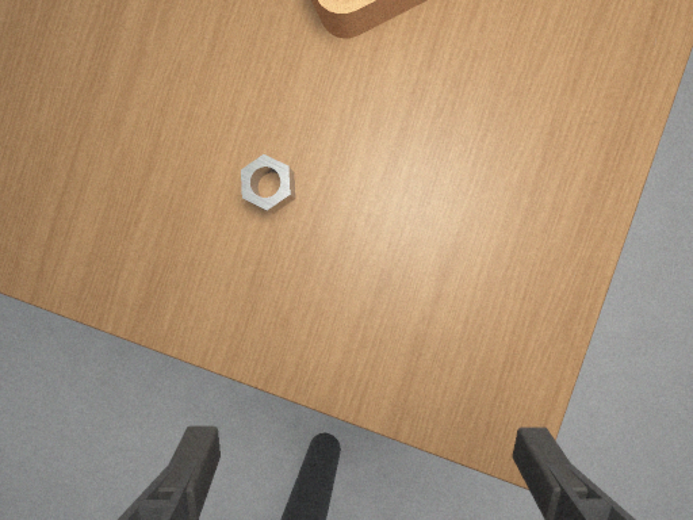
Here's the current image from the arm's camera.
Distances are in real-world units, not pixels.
range pixel column 579, row 205 to pixel column 73, row 73:
43.9 cm
the nut near column 253, row 180 z distance from camera:
31.9 cm
depth order pixel column 667, row 442 vs pixel column 579, row 205 - farther:
pixel column 667, row 442
